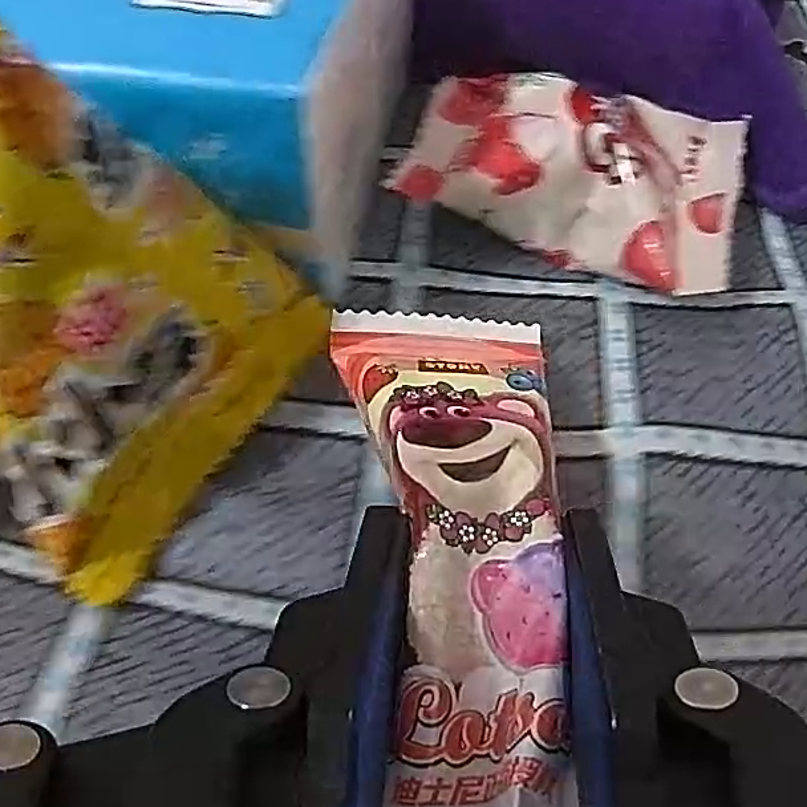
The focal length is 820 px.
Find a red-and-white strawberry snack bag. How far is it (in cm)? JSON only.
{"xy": [601, 185], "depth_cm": 16.7}
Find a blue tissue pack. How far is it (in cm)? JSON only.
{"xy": [234, 23], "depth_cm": 12.6}
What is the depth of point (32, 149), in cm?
9.0
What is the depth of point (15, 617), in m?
0.109
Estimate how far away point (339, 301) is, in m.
0.163
